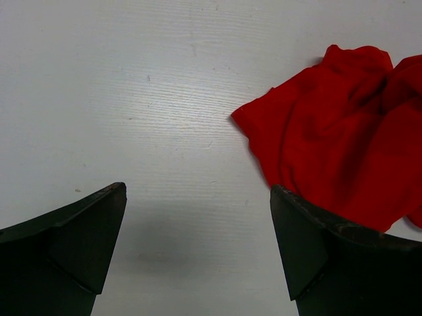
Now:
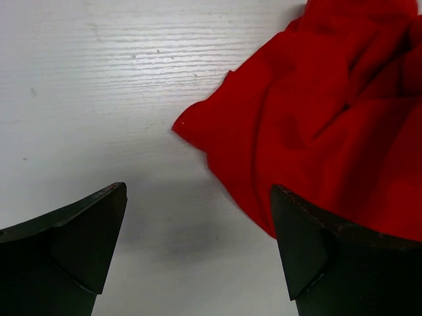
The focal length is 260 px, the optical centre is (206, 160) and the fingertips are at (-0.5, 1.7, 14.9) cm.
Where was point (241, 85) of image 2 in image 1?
[279, 96]
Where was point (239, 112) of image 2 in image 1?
[276, 111]
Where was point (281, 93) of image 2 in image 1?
[305, 102]
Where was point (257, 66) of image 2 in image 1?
[290, 86]
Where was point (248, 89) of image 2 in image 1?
[283, 98]
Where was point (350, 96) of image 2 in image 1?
[348, 112]
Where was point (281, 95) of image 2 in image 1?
[304, 103]
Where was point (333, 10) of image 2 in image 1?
[340, 60]
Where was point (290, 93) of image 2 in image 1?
[310, 103]
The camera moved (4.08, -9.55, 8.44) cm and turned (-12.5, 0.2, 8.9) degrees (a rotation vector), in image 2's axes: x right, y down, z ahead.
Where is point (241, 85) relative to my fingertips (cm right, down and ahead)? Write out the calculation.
Match in image 1: (279, 96)
Lens distortion: small
With the camera's turn undone = (279, 96) rotated by (12.5, -0.2, -8.9) degrees = (268, 20)
Shift in y = 20 - 85 = -65 px
Pixels from centre = 20 - 160 = -140 px
Depth = (focal length · move down - pixels from centre · move ahead) / shift = (260 · (-9.55) - (-140) · 8.44) / (-65) = (-2483 - (-1181.6)) / (-65) = -1301.4 / (-65) = 20.0 cm
Right of the camera = (x - centre x) · depth / focal length = (241 - 206) · 20.0 / 260 = 2.7 cm
Down from the camera = (y - centre y) · depth / focal length = (85 - 160) · 20.0 / 260 = -5.8 cm
From the fingertips = (right, down, depth) - fingertips = (2.7, -5.8, 20.0) - (-0.5, 1.7, 14.9) = (3.2, -7.5, 5.1) cm
Would closing now pinch that exact spot? no
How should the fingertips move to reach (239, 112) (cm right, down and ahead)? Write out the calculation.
Match in image 1: (276, 111)
Lens distortion: small
With the camera's turn undone = (276, 111) rotated by (12.5, -0.2, -8.9) degrees = (266, 38)
Shift in y = 38 - 112 = -74 px
Pixels from centre = 38 - 160 = -122 px
Depth = (focal length · move down - pixels from centre · move ahead) / shift = (260 · (-9.55) - (-122) · 8.44) / (-74) = (-2483 - (-1029.68)) / (-74) = -1453.32 / (-74) = 19.6 cm
Right of the camera = (x - centre x) · depth / focal length = (239 - 206) · 19.6 / 260 = 2.5 cm
Down from the camera = (y - centre y) · depth / focal length = (112 - 160) · 19.6 / 260 = -3.6 cm
From the fingertips = (right, down, depth) - fingertips = (2.5, -3.6, 19.6) - (-0.5, 1.7, 14.9) = (3.0, -5.3, 4.7) cm
Would closing now pinch that exact spot? no
